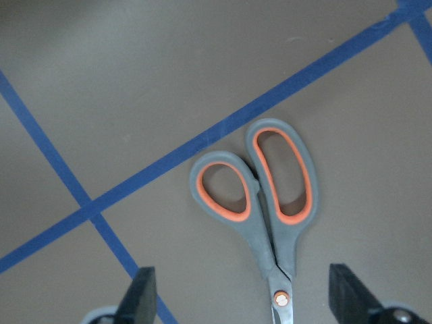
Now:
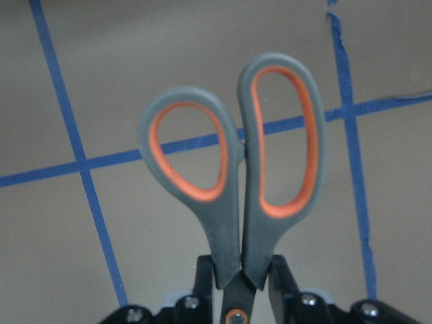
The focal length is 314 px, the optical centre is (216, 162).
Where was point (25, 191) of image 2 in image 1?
[37, 263]
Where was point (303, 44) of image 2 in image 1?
out of view
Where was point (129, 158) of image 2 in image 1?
[142, 180]
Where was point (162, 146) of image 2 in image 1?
[177, 150]
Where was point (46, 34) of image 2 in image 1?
out of view
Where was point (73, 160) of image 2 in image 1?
[78, 207]
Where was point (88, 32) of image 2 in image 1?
[38, 43]
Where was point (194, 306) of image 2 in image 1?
on the gripper
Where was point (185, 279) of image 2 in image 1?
[266, 310]
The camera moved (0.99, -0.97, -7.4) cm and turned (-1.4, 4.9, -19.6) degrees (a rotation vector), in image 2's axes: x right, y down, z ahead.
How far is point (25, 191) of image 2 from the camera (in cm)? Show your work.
Match in image 1: (37, 263)
Lens distortion: small
Corrected for the turn = (37, 263) rotated by (1.4, -4.9, 19.6) degrees = (-23, 187)
Parallax in x = -23 - 25 = -48 px
Pixels from centre = -23 - 216 = -239 px
Depth = (focal length * move right - pixels from centre * move ahead) / parallax = (314 * 0.99 - (-239) * (-7.4)) / (-48) = (310.86 - 1768.6) / (-48) = -1457.74 / (-48) = 30.4 cm
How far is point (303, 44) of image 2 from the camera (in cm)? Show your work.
Match in image 1: out of view, so can't triangulate
Estimated depth ~ 25.2 cm
